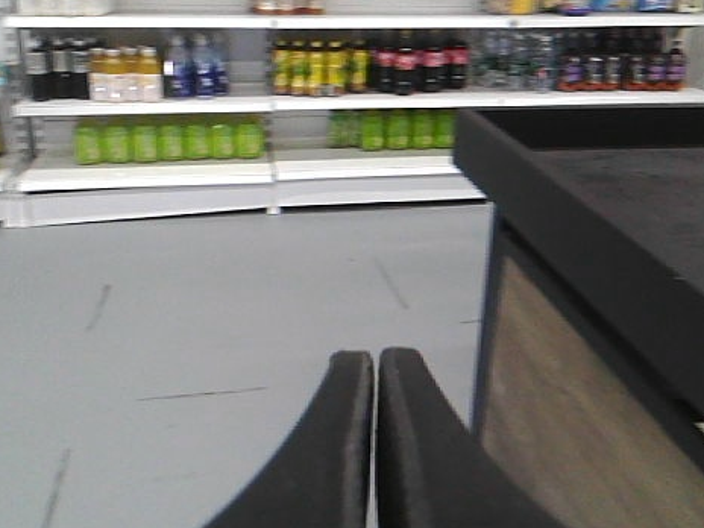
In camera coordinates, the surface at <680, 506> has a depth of 0.79m.
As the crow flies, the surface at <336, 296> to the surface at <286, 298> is 0.15m.
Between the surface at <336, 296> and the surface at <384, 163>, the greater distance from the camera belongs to the surface at <384, 163>.
